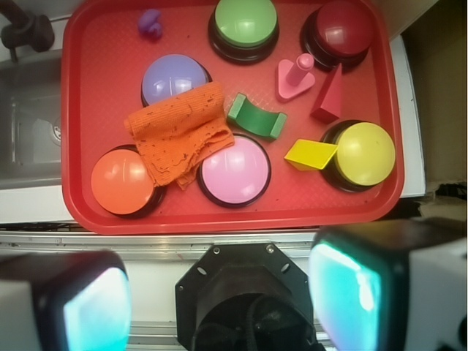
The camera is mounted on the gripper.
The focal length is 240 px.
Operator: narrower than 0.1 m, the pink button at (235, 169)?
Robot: yes
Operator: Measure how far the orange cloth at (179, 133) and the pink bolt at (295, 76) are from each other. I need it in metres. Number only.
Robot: 0.142
